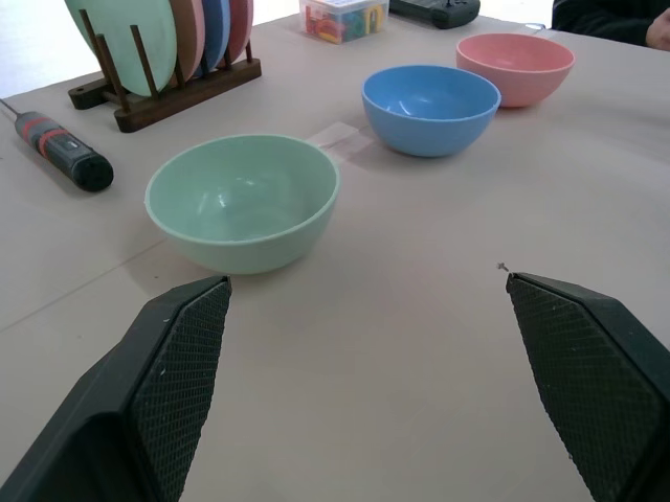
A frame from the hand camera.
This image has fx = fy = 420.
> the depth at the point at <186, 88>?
The estimated depth of the point at <186, 88> from the camera is 49.5 centimetres.
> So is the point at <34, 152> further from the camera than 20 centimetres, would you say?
yes
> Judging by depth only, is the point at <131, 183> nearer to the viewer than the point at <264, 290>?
no
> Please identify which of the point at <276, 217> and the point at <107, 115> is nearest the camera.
For the point at <276, 217> versus the point at <107, 115>, closer to the camera is the point at <276, 217>.
